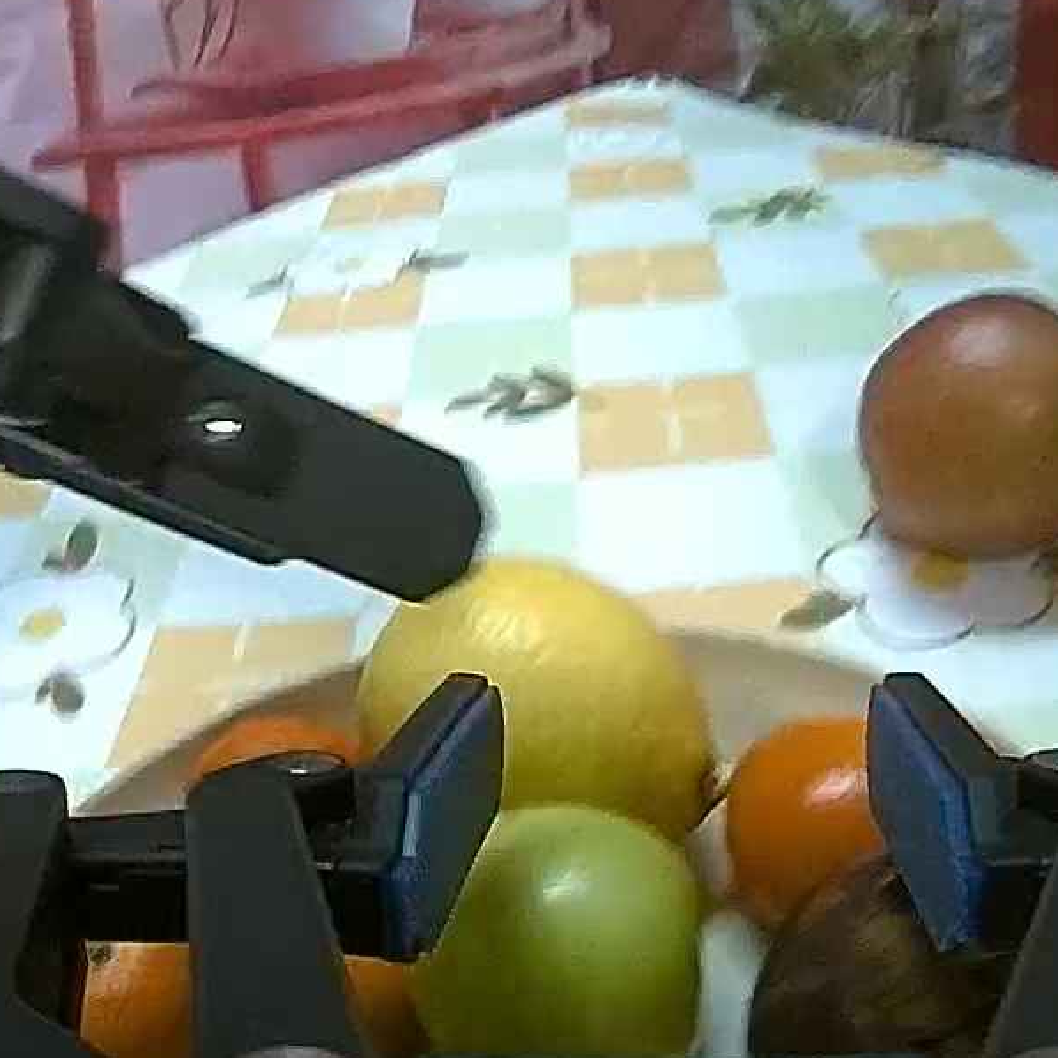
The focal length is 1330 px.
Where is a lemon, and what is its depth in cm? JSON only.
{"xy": [600, 699], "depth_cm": 20.0}
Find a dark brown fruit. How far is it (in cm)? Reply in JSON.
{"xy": [984, 413], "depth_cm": 27.1}
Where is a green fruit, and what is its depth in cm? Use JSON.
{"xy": [572, 956], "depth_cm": 15.8}
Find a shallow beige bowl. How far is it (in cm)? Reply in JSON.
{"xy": [758, 683], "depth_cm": 23.8}
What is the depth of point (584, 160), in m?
0.59
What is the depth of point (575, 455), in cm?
36.0
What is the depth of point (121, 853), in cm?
8.5
